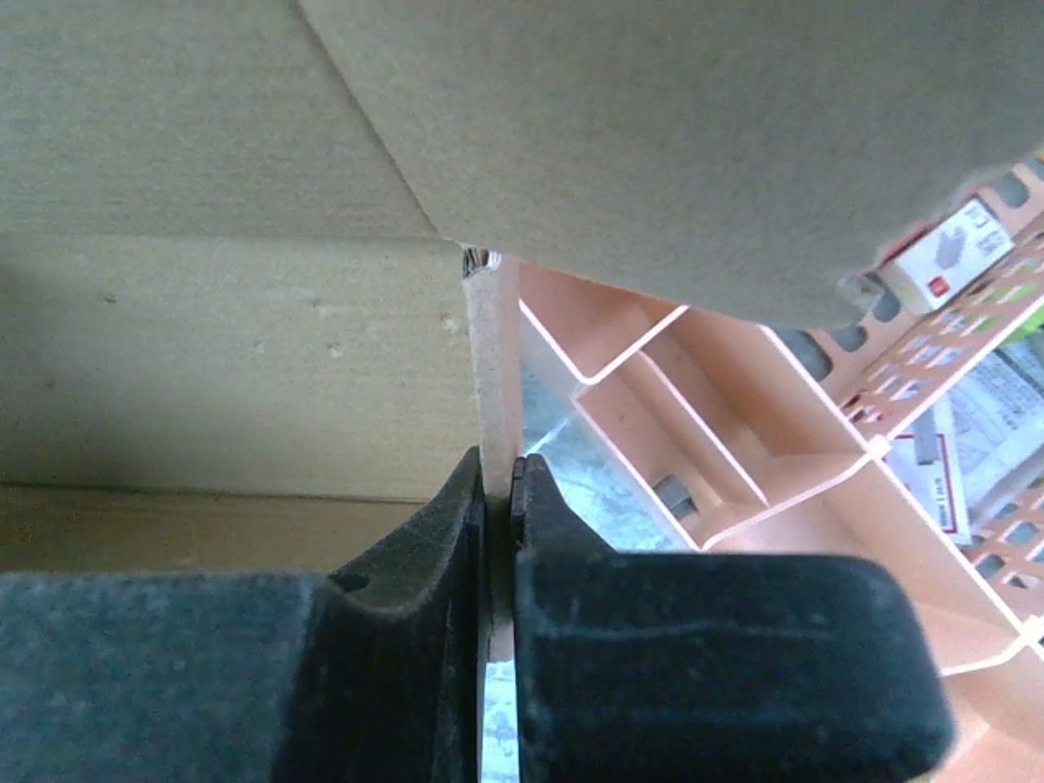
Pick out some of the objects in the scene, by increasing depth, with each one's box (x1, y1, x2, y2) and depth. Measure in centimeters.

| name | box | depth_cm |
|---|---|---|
| small white box | [886, 396, 972, 546] | 27.5 |
| pink plastic organizer | [522, 179, 1044, 781] | 29.7 |
| small white box | [878, 197, 1013, 315] | 30.1 |

